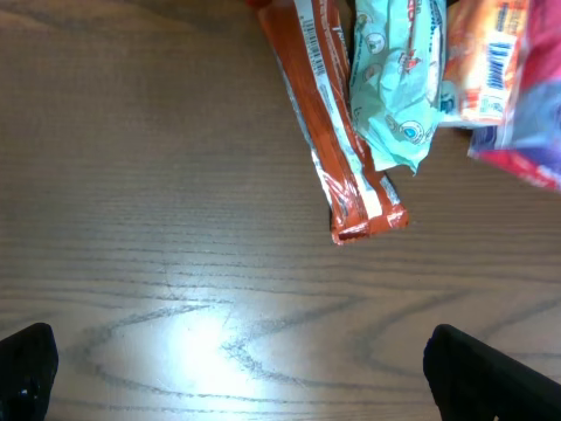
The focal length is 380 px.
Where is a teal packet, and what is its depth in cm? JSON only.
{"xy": [394, 81], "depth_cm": 21.1}
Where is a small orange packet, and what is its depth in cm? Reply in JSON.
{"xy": [489, 59], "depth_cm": 20.1}
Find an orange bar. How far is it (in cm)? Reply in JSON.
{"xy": [337, 129], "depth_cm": 22.8}
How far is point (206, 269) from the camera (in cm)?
26.4
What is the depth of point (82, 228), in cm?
24.8
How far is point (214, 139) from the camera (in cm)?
24.6
